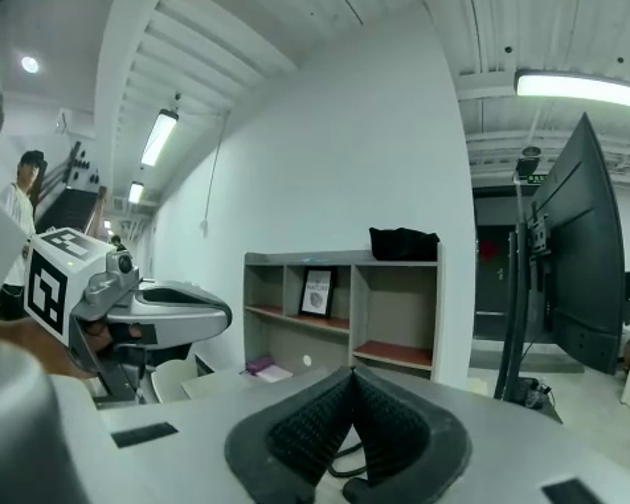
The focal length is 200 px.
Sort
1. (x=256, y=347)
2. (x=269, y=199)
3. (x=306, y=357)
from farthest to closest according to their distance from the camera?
(x=269, y=199) → (x=256, y=347) → (x=306, y=357)

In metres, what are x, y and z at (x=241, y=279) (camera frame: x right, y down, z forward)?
(-0.465, 0.169, 1.252)

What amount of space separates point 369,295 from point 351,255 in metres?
0.165

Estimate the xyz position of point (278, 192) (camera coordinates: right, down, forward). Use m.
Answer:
(-0.203, -0.325, 1.096)

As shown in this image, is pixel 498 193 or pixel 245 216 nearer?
pixel 245 216

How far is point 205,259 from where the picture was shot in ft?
5.509

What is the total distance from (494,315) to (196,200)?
433.3 centimetres

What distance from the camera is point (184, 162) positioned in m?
2.795

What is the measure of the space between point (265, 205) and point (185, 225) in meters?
1.594

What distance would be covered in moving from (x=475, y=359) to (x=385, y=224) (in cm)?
284.9

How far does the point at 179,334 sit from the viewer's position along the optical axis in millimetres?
148

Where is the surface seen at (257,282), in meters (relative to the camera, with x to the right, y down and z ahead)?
(-0.298, 0.153, 1.028)

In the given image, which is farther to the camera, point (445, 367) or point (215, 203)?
point (215, 203)

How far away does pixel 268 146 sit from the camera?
1.248 metres

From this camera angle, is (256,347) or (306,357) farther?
(256,347)

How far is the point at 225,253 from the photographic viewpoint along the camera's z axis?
4.707 ft

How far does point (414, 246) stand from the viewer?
510 mm

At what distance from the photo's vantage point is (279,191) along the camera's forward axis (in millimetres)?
1089

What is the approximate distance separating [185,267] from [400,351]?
2.242 metres

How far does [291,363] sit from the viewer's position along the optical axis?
36.12 inches

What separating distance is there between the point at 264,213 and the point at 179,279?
175.0 centimetres

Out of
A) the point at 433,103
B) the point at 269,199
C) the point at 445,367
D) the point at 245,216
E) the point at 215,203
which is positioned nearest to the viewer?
the point at 445,367

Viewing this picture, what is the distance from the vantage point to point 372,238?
621 mm
